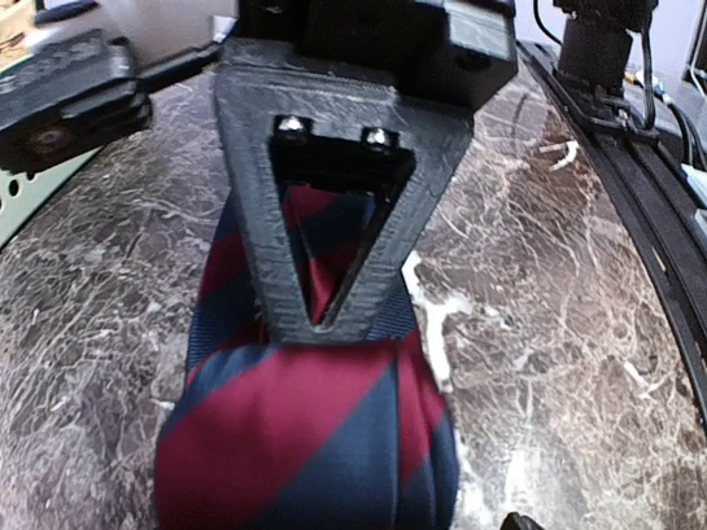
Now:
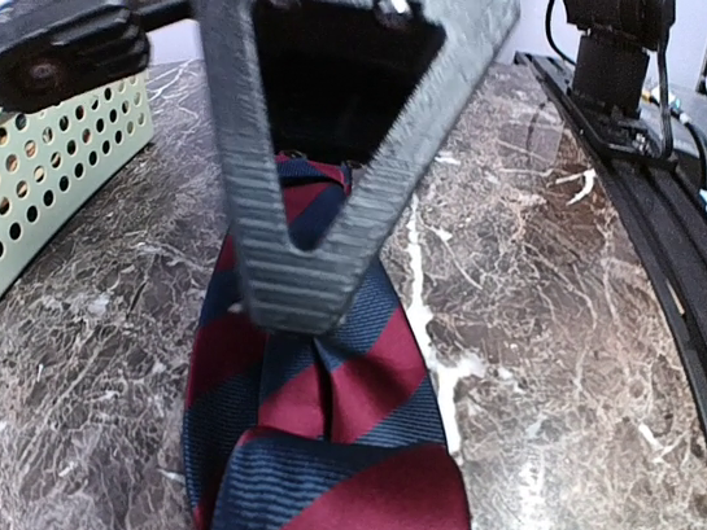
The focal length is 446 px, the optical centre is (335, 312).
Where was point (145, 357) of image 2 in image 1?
[141, 298]
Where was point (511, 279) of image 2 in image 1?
[496, 230]
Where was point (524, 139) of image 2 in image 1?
[510, 113]
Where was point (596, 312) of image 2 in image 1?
[578, 262]
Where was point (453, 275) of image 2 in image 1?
[440, 225]
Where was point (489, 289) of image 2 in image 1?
[475, 238]
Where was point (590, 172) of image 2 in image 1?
[573, 143]
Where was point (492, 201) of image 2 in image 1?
[477, 164]
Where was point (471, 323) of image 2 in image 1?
[458, 267]
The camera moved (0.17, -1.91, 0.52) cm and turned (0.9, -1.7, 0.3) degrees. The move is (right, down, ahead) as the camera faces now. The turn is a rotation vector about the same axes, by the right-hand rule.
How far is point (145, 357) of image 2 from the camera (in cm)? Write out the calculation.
Same point in image 1: (141, 298)
Lens distortion: too large to triangulate
Estimated depth ~ 15.5 cm
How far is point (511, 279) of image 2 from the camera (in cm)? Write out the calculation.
Same point in image 1: (496, 230)
Lens distortion: too large to triangulate
Estimated depth ~ 17.6 cm
